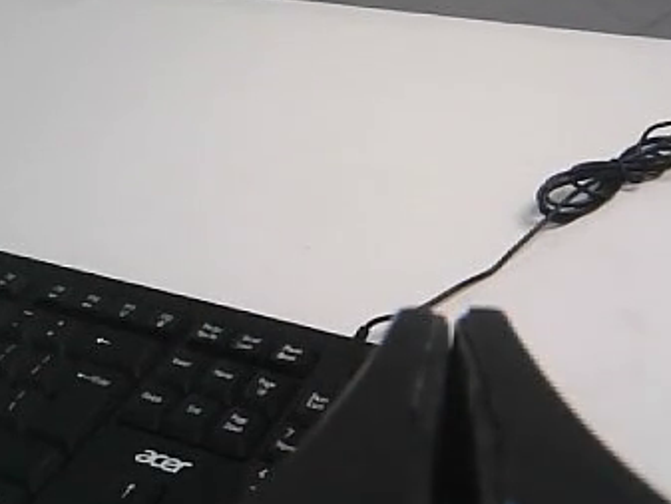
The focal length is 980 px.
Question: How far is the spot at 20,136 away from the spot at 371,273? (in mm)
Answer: Around 268 mm.

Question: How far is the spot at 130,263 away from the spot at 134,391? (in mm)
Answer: Around 119 mm.

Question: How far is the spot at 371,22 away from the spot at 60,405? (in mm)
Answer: Around 422 mm.

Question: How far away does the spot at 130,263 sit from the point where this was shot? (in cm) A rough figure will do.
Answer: Depth: 50 cm.

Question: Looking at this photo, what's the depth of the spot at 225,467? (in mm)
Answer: Looks like 357 mm.

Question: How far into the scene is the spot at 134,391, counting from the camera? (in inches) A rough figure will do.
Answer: Roughly 16 in.

